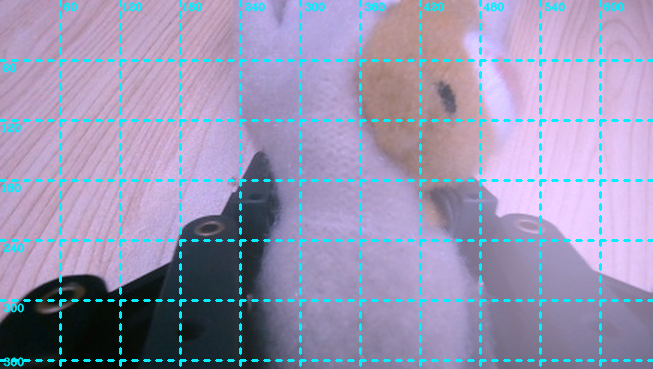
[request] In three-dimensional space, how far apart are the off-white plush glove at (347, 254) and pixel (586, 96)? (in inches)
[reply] Approximately 4.9 inches
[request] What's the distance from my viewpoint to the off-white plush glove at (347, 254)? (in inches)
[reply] Approximately 2.5 inches
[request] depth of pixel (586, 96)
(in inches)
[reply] Approximately 5.0 inches
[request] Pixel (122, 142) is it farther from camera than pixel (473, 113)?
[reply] Yes
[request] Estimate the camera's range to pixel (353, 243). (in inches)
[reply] Approximately 2.6 inches
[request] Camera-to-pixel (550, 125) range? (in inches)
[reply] Approximately 4.8 inches
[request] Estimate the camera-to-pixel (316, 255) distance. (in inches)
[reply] Approximately 2.6 inches
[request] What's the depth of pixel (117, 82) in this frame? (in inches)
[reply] Approximately 5.3 inches
